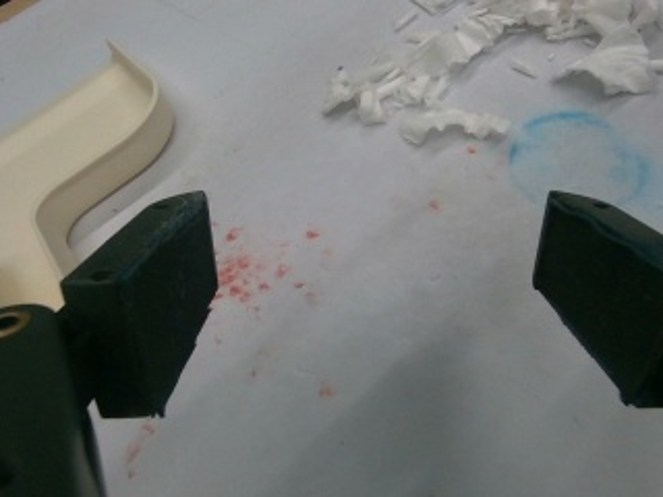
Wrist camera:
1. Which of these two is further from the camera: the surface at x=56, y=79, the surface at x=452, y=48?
the surface at x=56, y=79
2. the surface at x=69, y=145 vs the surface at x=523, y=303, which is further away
the surface at x=69, y=145
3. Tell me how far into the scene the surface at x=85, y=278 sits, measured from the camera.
7.2 cm
